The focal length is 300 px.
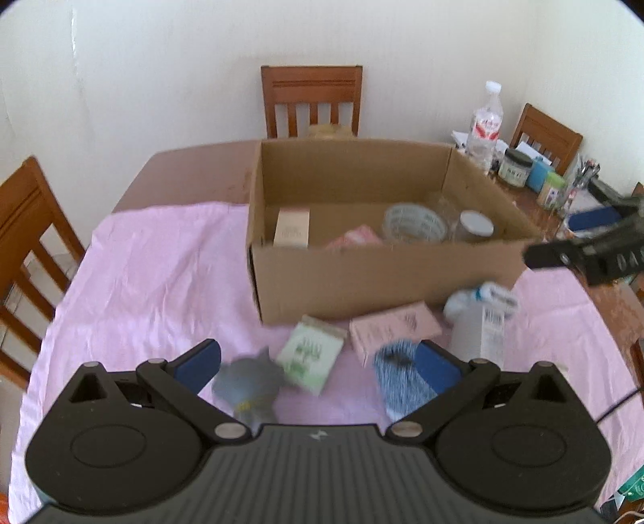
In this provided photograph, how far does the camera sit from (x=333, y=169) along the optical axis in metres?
0.40

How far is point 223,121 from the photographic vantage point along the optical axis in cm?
103.8

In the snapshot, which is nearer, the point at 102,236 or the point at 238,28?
the point at 102,236

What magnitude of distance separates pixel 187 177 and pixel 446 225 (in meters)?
0.45

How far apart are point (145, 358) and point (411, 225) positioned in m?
0.36

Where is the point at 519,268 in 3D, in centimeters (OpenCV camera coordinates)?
(21.5, -0.2, 26.8)

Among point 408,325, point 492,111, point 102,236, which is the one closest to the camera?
point 408,325

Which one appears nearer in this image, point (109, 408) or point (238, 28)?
point (109, 408)

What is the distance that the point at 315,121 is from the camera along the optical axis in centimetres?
106.6

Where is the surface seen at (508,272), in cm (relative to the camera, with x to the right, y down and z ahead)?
(19.8, 0.2, 26.8)

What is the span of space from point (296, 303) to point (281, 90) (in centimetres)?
96.9

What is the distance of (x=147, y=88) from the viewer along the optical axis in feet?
2.82

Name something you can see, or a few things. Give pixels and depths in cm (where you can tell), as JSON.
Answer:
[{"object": "pink cloth", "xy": [152, 282], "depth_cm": 31.3}, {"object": "small tan box", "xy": [291, 227], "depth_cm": 35.8}, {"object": "brown table", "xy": [189, 173], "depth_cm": 52.1}, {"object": "grey toy", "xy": [249, 383], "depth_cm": 20.5}, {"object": "dark-lidded jar", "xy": [513, 167], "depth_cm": 52.3}, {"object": "water bottle", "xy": [484, 125]}]

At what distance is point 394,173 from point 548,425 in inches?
16.00

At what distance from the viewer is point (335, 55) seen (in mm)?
921

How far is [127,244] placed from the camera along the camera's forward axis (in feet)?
1.18

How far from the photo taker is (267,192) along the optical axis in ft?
1.34

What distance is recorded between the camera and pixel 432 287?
262 mm
